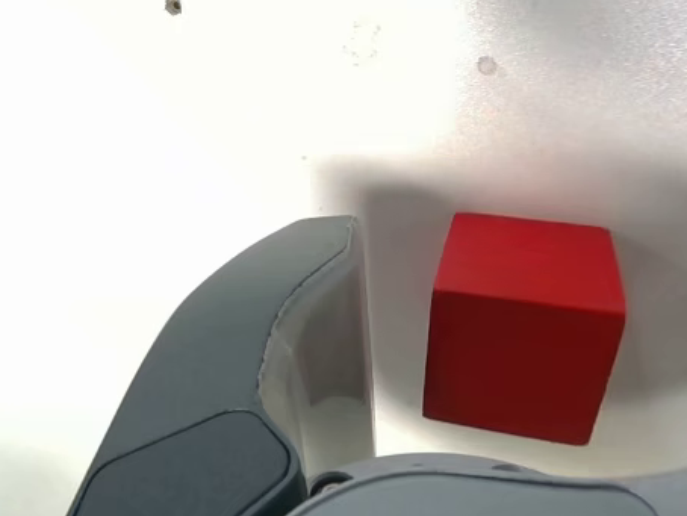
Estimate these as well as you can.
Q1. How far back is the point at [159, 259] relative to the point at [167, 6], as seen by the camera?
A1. 45 millimeters

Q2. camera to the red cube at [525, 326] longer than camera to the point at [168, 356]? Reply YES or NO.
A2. YES

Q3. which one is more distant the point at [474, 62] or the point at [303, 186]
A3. The point at [303, 186]

